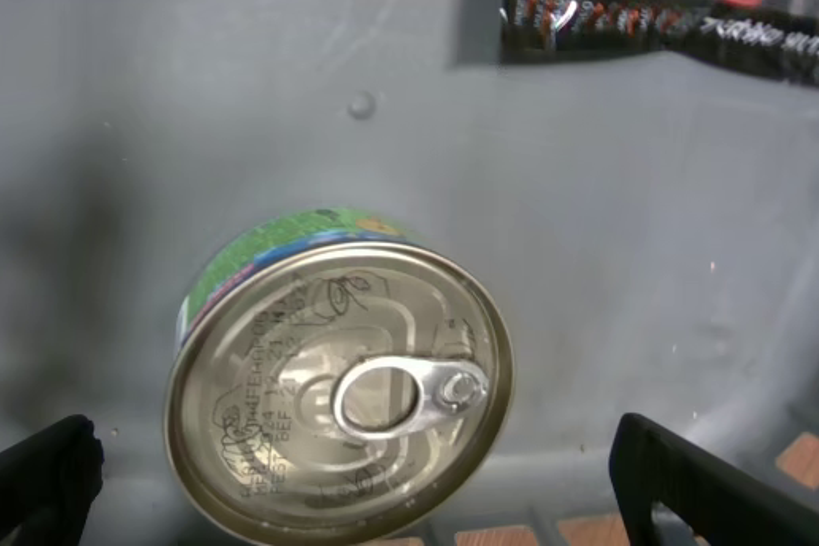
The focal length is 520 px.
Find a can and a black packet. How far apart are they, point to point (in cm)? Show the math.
Can: at (343, 380), depth ≈ 10.6 cm
Black packet: at (569, 23), depth ≈ 11.6 cm
Gap across the image ≈ 9.4 cm
Depth gap = 11.6 - 10.6 = 1.0 cm
Straight-line distance = sqrt(gap across the image^2 + depth gap^2) = sqrt(9.4^2 + 1.0^2) = 9.5 cm
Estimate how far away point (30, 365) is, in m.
0.122
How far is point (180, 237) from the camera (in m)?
0.121
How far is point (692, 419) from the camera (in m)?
0.186
